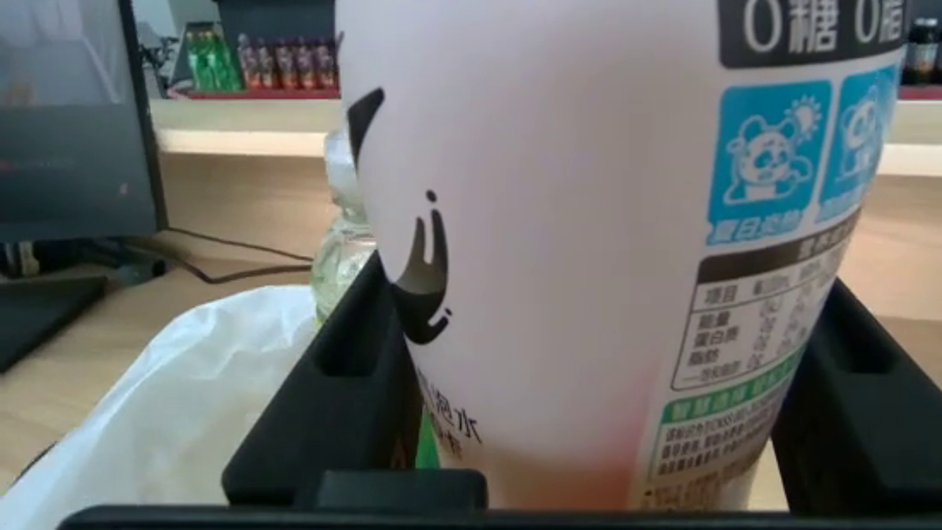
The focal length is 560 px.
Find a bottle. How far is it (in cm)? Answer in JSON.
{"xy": [599, 212], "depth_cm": 5.7}
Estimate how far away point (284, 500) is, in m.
0.064
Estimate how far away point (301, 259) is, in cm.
58.6
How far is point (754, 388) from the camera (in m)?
0.074
